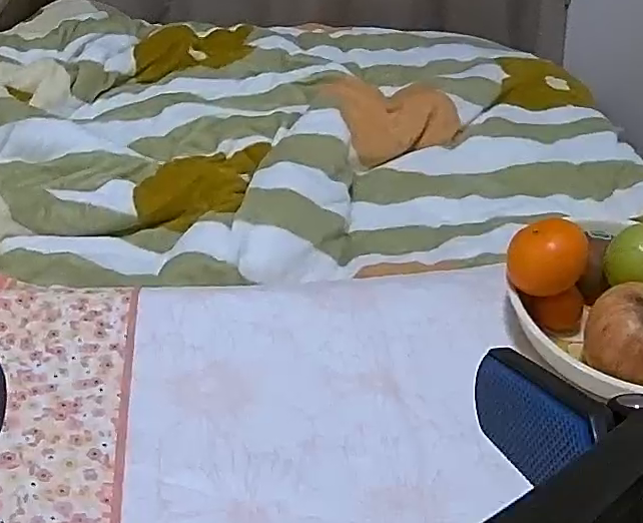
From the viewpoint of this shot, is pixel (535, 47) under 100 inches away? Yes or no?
Yes

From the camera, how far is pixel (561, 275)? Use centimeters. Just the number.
48.5

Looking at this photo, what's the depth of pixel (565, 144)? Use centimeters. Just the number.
110.7

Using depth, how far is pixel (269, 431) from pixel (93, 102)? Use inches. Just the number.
34.1

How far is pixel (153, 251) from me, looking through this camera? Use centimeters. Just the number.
86.0

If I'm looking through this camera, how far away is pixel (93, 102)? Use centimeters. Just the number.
115.0

